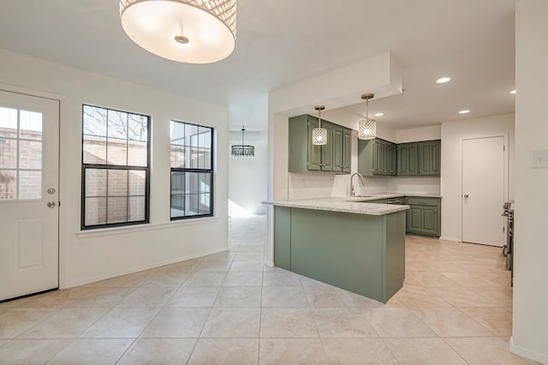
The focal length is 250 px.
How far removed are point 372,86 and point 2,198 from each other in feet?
13.0

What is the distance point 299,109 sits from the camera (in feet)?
11.1

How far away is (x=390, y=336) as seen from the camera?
195 centimetres

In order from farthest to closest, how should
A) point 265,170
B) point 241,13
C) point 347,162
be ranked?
point 265,170, point 347,162, point 241,13

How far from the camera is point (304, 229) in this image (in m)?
3.24

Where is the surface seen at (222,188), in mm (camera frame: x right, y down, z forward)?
(-908, 98, 4301)

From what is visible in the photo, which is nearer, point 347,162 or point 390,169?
point 347,162

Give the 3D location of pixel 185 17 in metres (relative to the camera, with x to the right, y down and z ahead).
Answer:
(-0.42, -0.78, 1.16)

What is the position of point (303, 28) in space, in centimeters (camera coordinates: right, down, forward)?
(25, -131, 209)

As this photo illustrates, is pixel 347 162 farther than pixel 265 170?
No

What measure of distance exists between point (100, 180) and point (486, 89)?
540 cm

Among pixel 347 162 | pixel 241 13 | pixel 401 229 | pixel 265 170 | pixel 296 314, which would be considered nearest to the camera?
pixel 241 13

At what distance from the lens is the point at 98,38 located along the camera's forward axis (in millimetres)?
2250

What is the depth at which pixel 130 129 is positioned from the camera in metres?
3.39

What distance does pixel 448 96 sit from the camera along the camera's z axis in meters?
3.75

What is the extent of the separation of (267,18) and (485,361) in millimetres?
2957

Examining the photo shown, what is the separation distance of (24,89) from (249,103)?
276 cm

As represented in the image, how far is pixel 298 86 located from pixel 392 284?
2.63 m

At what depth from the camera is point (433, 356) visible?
1721 millimetres

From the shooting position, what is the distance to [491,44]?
2332 millimetres

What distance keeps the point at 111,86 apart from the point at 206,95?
122 cm

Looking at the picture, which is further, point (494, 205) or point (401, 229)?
point (494, 205)

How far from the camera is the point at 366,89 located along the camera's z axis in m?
2.63
